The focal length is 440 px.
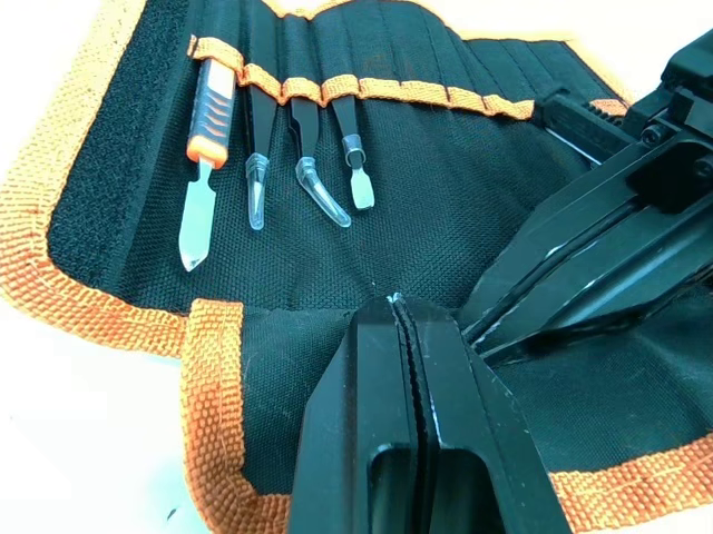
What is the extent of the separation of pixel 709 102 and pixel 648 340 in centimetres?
5.6

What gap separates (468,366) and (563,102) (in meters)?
0.112

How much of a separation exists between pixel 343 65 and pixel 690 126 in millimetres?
110

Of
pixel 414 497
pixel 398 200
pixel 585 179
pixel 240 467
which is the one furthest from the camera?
pixel 398 200

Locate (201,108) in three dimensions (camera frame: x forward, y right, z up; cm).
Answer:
(12.4, -4.3, 4.4)

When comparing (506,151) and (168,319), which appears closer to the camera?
(168,319)

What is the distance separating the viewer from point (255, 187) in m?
0.120

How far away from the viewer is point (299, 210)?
0.405 feet

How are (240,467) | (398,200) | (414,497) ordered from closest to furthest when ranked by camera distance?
(414,497) → (240,467) → (398,200)

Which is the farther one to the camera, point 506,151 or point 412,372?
point 506,151

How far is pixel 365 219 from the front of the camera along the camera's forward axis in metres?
0.126

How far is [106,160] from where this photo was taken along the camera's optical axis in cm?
10.4

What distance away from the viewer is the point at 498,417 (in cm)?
6.3

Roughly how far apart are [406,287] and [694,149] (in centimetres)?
7.3

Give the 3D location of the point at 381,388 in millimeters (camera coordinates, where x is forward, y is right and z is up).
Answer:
(64, 4, -18)

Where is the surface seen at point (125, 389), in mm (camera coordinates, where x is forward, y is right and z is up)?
(85, -45, -24)

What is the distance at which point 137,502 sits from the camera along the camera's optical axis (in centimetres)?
7.6

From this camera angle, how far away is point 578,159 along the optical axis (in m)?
0.158

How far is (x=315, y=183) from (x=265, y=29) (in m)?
0.081

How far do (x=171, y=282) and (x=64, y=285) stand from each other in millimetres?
21

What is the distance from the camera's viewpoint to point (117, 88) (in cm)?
11.9

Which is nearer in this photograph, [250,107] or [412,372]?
[412,372]

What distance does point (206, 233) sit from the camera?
0.109 m
